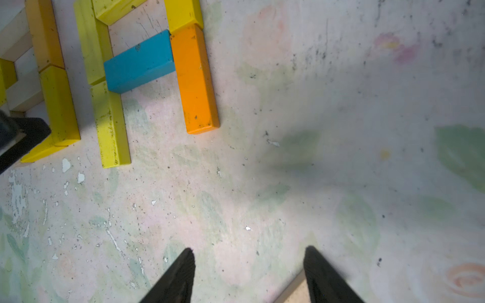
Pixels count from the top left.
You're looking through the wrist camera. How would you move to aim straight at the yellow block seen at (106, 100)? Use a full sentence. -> To line the gripper up with the yellow block seen at (106, 100), it should move 0.158 m to the left and 0.055 m up.
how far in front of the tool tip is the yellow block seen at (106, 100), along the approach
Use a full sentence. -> In the pointing direction, the distance still to close between the jaws and the yellow block seen at (106, 100) is 0.136 m.
